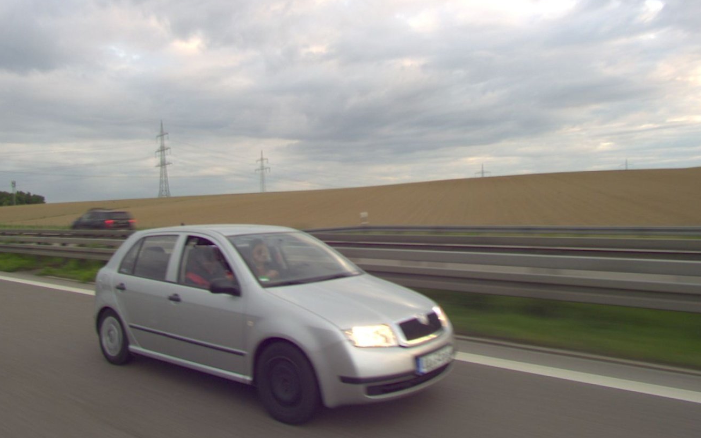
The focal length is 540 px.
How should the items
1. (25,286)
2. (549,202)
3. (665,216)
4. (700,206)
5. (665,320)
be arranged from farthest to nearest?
(549,202)
(700,206)
(665,216)
(25,286)
(665,320)

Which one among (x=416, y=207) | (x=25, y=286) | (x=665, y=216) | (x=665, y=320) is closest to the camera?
(x=665, y=320)

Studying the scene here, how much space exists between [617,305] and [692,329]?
849 millimetres

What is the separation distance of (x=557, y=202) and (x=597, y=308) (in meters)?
68.9

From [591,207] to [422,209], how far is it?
21176 millimetres

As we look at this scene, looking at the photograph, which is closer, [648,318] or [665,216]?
[648,318]

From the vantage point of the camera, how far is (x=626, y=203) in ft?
213

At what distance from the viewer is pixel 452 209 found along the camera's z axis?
2866 inches

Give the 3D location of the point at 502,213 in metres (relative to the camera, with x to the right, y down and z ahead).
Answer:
(17.19, -0.63, 62.72)

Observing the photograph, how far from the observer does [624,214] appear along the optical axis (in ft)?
177

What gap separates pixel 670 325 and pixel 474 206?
223 ft

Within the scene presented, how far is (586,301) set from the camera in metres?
6.99

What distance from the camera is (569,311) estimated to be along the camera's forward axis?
721cm

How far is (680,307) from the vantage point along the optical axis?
6122 millimetres

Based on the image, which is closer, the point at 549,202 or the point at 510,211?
the point at 510,211

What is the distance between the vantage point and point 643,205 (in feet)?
201

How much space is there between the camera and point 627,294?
6436 mm

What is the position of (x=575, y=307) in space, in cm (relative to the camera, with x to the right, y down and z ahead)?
(289, 112, 722)

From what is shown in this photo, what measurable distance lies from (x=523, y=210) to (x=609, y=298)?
6139 centimetres

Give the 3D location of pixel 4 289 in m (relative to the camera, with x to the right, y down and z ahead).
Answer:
(-7.64, 1.52, 11.27)

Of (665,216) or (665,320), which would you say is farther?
(665,216)

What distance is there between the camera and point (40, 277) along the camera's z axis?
13.8 metres

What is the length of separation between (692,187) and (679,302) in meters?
89.4
